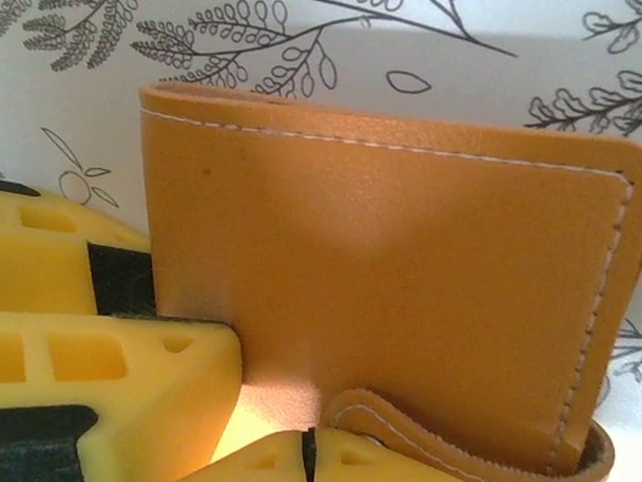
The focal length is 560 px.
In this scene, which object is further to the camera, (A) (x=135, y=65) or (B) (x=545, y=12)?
(A) (x=135, y=65)

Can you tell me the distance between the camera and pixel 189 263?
9.4cm

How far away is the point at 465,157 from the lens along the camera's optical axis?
68mm

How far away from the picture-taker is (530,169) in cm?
6.6

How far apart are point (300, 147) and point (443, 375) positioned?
0.126 ft

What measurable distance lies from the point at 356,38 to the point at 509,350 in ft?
0.162

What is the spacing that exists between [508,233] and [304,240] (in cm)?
2.8

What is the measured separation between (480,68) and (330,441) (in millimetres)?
58

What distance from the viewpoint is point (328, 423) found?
0.305 feet

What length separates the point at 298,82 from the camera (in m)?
0.089

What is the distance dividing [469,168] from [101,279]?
72mm

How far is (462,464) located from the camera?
0.259 feet

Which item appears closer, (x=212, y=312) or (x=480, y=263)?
(x=480, y=263)

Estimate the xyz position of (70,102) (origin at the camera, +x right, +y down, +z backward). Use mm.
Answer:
(-50, -27, -109)

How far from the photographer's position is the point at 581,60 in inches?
2.86

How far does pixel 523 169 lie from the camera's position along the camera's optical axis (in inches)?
2.62

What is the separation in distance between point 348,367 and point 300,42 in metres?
0.051

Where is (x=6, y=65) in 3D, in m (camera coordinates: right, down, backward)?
(-0.064, -0.036, -0.112)

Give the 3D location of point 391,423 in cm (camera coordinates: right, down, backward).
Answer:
(1.1, 2.7, -8.4)

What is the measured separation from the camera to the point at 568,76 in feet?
0.242
